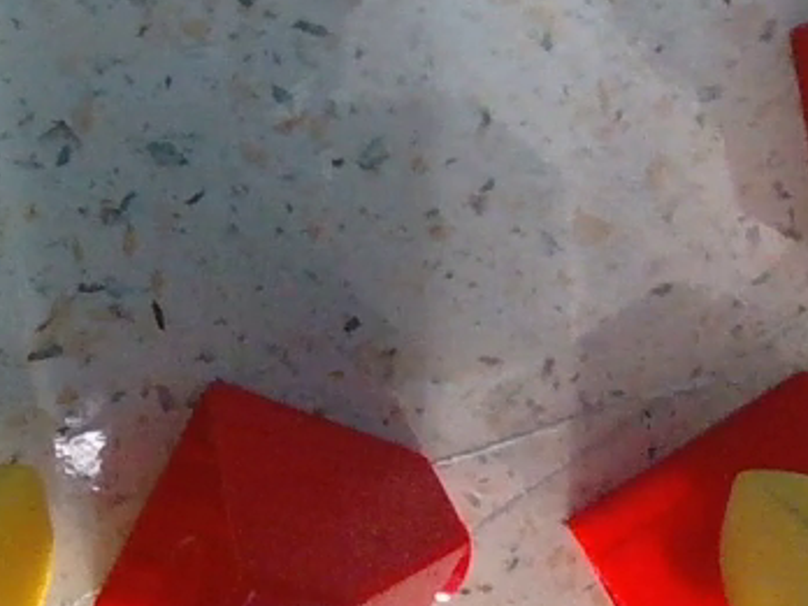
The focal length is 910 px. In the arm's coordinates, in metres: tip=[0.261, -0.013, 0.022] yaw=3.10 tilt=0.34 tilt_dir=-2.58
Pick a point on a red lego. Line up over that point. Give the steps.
Red lego: pixel (270, 590)
Spot straight below the gripper: (383, 516)
Offset right in the image ≈ -0.014 m
Offset up in the image ≈ 0.004 m
Image right, in the arm's axes = (cos(yaw), sin(yaw)) = (cos(3.10), sin(3.10)) = (-0.999, 0.042)
Image up, in the arm's axes = (-sin(yaw), cos(yaw)) = (-0.042, -0.999)
Move = offset right · image right + offset up · image up = -0.014 · (-0.999, 0.042) + 0.004 · (-0.042, -0.999) = (0.014, -0.005) m
New position = tip + move = (0.261, -0.013) + (0.014, -0.005) = (0.275, -0.018) m
Distance to move = √(0.014² + (-0.005)²) = 0.015 m
Already lined up (within 0.02 m)? 0.015 < 0.02, so yes
